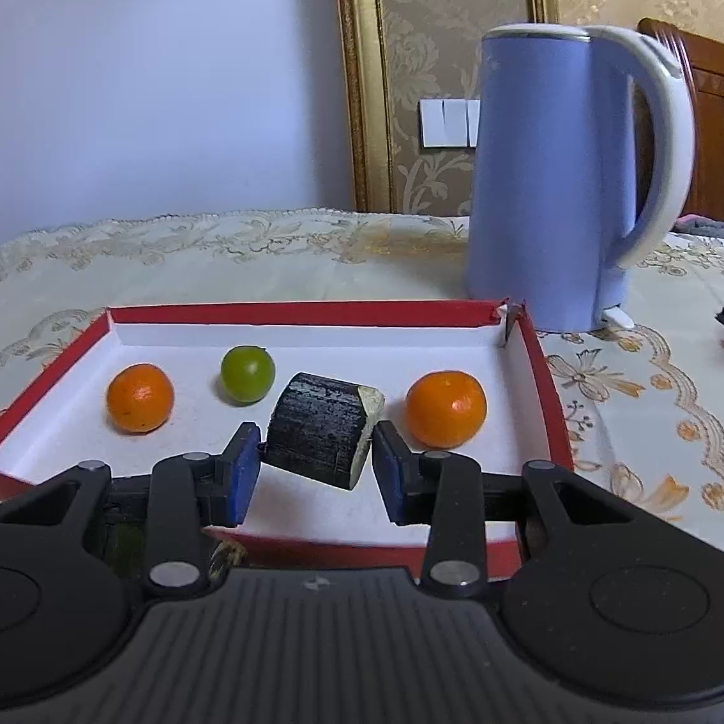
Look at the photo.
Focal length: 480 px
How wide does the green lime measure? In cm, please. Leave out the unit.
3.4
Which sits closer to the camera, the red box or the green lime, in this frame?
red box
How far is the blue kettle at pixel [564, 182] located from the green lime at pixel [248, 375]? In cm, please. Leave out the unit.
25.0
